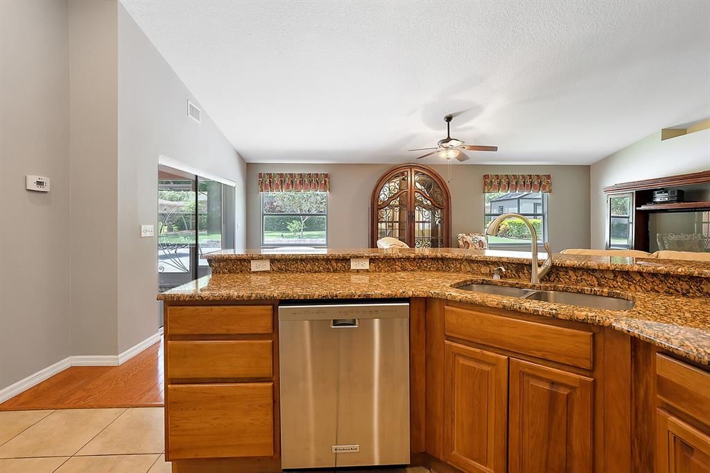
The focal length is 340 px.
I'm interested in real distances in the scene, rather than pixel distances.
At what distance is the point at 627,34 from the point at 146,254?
15.5ft

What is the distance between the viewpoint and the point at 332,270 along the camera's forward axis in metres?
2.11

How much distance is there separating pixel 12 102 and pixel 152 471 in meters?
2.38

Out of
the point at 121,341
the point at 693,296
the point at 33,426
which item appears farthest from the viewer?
the point at 121,341

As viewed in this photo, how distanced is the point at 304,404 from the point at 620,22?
12.4ft

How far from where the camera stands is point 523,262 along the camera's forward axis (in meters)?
1.78

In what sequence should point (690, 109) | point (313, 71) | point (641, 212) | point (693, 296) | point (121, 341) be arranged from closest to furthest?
point (693, 296) → point (121, 341) → point (313, 71) → point (690, 109) → point (641, 212)

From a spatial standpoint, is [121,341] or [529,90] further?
[529,90]

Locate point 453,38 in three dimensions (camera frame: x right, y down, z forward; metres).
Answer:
(0.86, -1.74, 3.01)

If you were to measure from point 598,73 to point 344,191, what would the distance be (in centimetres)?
414

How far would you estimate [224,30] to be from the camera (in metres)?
2.94

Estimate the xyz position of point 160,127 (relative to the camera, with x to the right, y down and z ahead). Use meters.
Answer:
(-1.87, -1.04, 3.28)

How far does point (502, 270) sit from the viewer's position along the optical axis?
183 cm

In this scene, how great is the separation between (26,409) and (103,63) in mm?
2431

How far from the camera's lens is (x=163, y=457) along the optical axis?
1666 mm

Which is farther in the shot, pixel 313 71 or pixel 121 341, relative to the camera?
pixel 313 71

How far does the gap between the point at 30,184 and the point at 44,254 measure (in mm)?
500

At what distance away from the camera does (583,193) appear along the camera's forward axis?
6.82 meters

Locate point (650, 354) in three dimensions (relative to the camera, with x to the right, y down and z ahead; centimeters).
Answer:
(86, 34, 99)

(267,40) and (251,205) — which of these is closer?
(267,40)

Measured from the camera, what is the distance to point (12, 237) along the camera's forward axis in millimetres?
2193

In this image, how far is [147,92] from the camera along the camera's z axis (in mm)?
3047

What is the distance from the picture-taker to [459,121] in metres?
4.66
